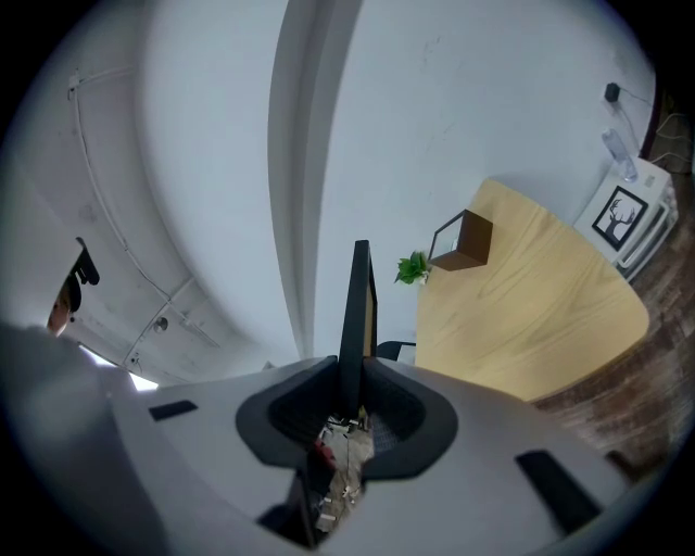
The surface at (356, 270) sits 138 mm from the camera.
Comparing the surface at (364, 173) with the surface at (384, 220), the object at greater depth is the surface at (384, 220).
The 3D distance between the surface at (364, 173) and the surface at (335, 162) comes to 131 mm.
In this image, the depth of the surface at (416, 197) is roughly 588 mm.
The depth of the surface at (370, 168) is 569 mm.
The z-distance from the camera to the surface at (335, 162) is 588 mm.
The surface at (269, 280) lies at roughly 1058 mm from the camera.
